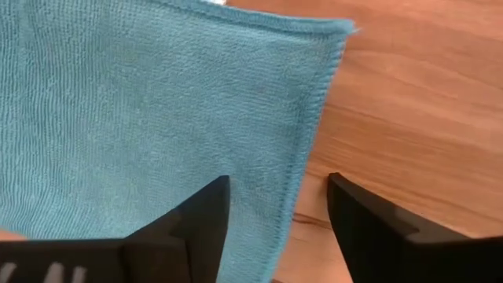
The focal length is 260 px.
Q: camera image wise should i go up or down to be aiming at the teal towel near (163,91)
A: Up
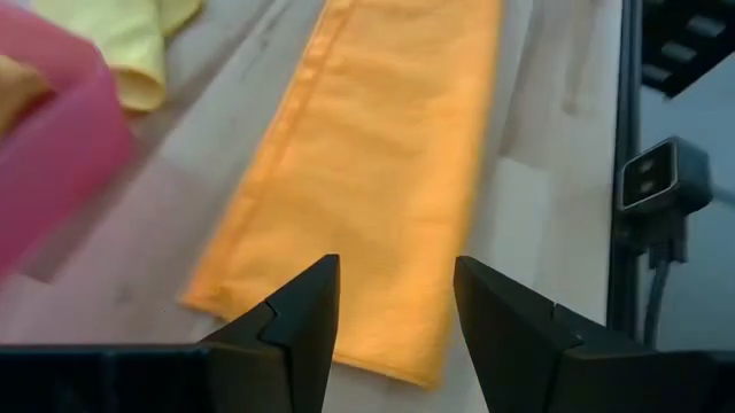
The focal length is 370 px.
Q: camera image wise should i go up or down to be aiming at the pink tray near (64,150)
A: Up
